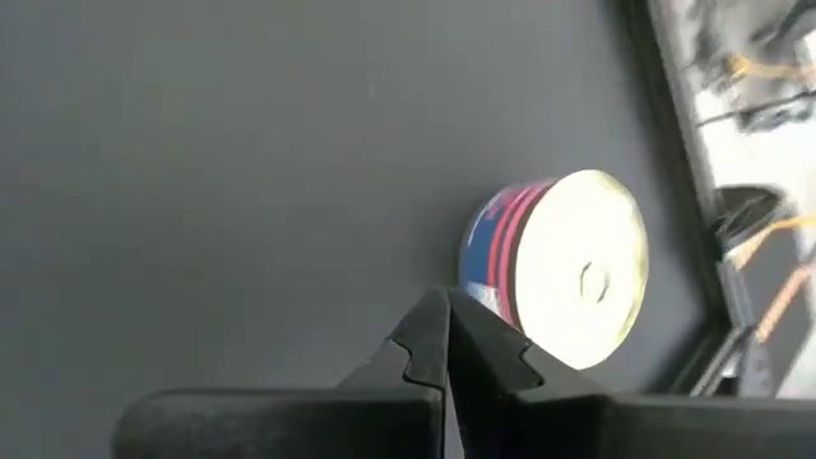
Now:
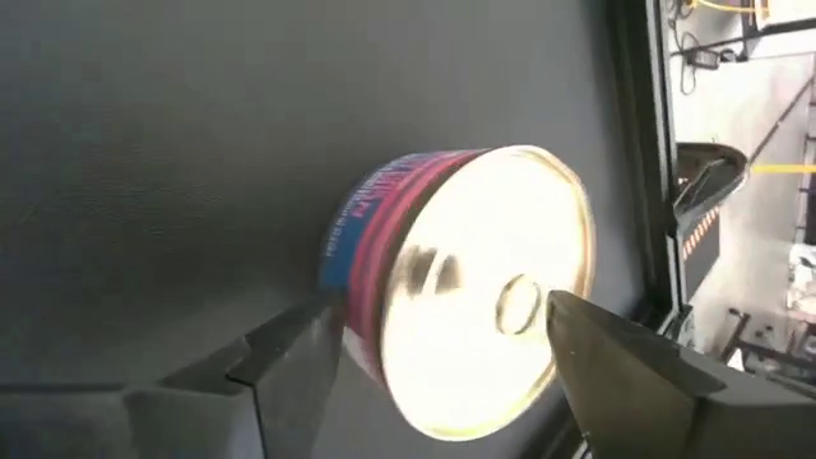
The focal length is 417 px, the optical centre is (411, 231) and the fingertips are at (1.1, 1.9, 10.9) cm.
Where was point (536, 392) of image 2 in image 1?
[623, 336]
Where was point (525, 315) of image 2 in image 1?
[600, 289]
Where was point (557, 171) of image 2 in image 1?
[616, 189]
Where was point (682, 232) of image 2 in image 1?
[732, 255]
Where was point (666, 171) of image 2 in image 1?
[708, 206]
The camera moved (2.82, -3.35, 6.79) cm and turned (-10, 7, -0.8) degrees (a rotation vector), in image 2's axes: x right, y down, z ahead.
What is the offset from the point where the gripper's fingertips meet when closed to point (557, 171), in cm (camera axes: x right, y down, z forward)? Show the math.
Same point in image 1: (616, 189)
Lens distortion: small
Without the rotation = (616, 189) rotated by (10, -7, 0.8) degrees = (562, 120)
Disparity in y = 120 - 171 = -51 px
Pixels from centre = 120 - 231 = -111 px
Depth = (focal length * move down - pixels from centre * move ahead) / disparity = (417 * (-3.35) - (-111) * 6.79) / (-51) = (-1396.95 - (-753.69)) / (-51) = -643.26 / (-51) = 12.6 cm
Right of the camera = (x - centre x) * depth / focal length = (557 - 411) * 12.6 / 417 = 4.4 cm
Down from the camera = (y - centre y) * depth / focal length = (171 - 231) * 12.6 / 417 = -1.8 cm
From the fingertips = (right, down, depth) - fingertips = (4.4, -1.8, 12.6) - (1.1, 1.9, 10.9) = (3.3, -3.7, 1.7) cm
Between the fingers? no
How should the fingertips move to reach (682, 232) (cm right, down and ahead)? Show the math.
Same point in image 1: (732, 255)
Lens distortion: small
Without the rotation = (732, 255) rotated by (10, -7, 0.8) degrees = (659, 187)
Disparity in y = 187 - 232 = -45 px
Pixels from centre = 187 - 231 = -44 px
Depth = (focal length * move down - pixels from centre * move ahead) / disparity = (417 * (-3.35) - (-44) * 6.79) / (-45) = (-1396.95 - (-298.76)) / (-45) = -1098.19 / (-45) = 24.4 cm
Right of the camera: about 16.1 cm
Down from the camera: about 0.1 cm
From the fingertips = (right, down, depth) - fingertips = (16.1, 0.1, 24.4) - (1.1, 1.9, 10.9) = (15.0, -1.8, 13.5) cm
Between the fingers? no
